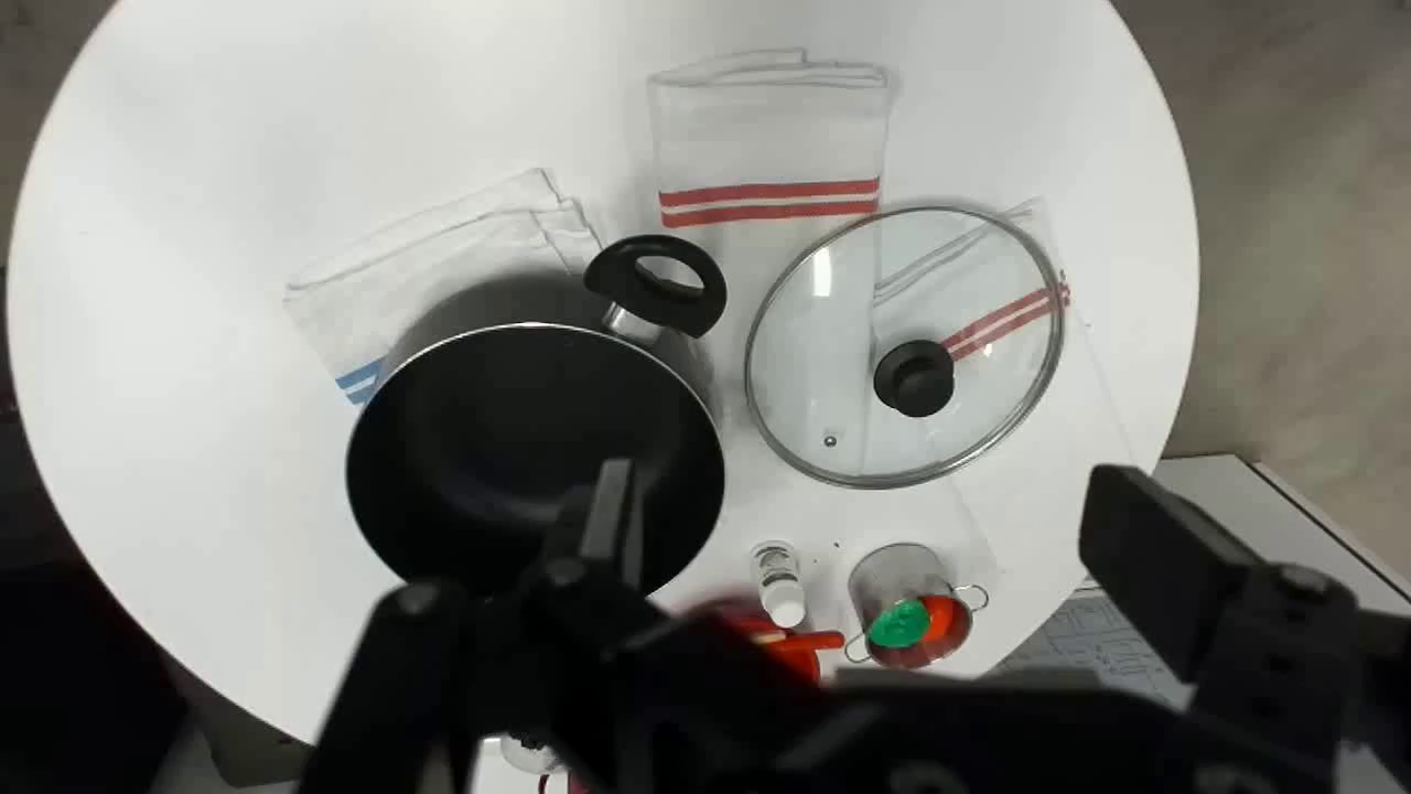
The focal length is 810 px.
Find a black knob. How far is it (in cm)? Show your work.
Pixel: (913, 378)
Opposite edges: (874, 378), (952, 378)
Size in pixels = 952 - 874 = 78 px
True size ≈ 5.6 cm
Distance = focal length × true size / size in pixels = 810 × 5.6 / 78 = 58.2 cm
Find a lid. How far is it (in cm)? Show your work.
Pixel: (908, 323)
Opposite edges: (760, 426), (1051, 264)
Size in pixels = √((1051 - 760)² + (426 - 264)²) = 333 px
True size ≈ 25.3 cm
Distance = focal length × true size / size in pixels = 810 × 25.3 / 333 = 61.5 cm
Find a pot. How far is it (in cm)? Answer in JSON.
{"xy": [546, 378], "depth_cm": 60.2}
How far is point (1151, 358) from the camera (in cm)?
67.0
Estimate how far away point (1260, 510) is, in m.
1.567
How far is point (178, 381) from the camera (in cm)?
56.5
